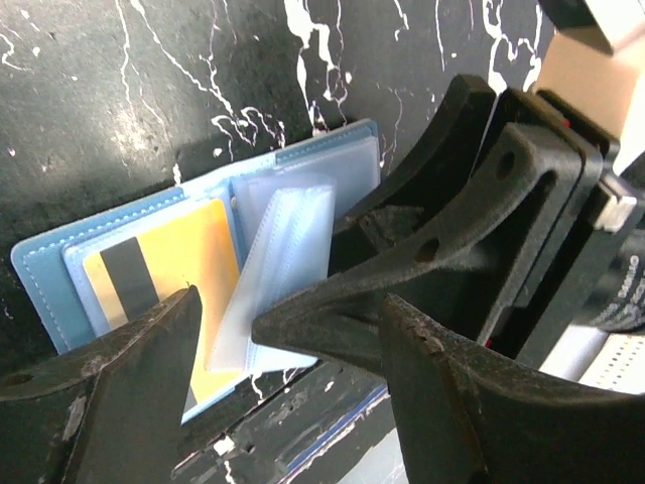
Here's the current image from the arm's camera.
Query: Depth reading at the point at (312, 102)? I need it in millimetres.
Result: 188 mm.
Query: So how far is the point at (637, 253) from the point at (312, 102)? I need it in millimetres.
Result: 129 mm.
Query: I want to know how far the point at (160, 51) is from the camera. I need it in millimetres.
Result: 139 mm.
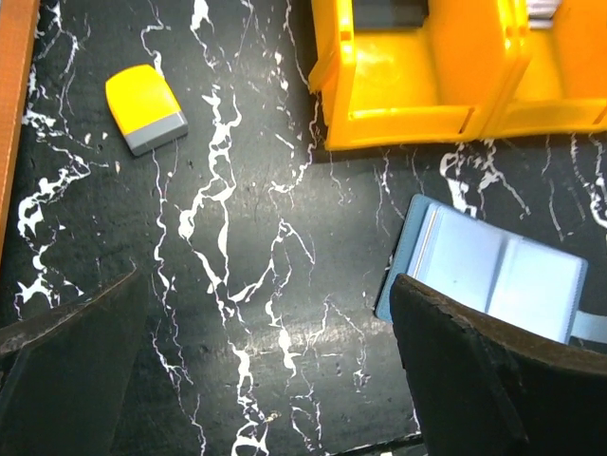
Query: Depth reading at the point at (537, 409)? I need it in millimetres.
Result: 70 mm.
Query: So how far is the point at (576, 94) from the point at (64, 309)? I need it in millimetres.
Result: 422 mm.
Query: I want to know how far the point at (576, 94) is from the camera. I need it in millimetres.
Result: 369 mm.
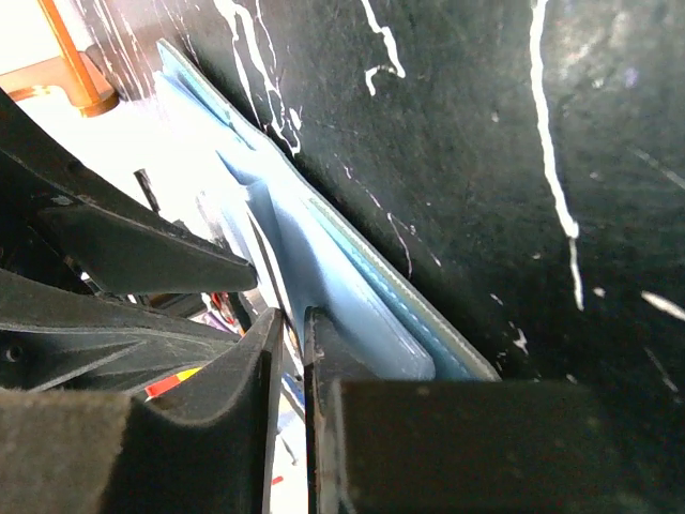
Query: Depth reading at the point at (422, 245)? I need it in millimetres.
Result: 84 mm.
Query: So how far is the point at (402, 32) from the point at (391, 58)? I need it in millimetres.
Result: 5 mm.
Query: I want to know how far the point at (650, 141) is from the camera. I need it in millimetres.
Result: 42 mm.
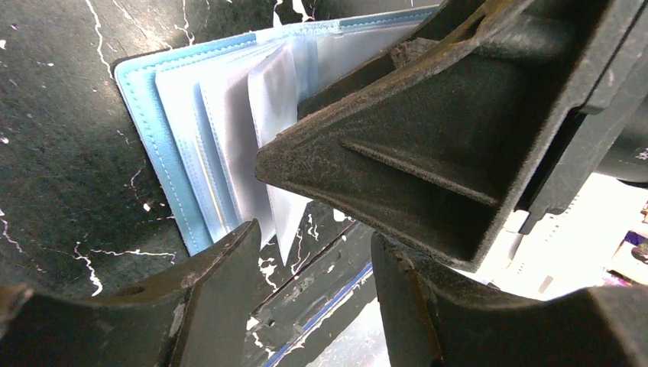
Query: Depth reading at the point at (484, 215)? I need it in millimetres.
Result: 97 mm.
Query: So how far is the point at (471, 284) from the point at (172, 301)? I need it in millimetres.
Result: 67 mm.
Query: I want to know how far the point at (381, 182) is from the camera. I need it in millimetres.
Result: 108 mm.
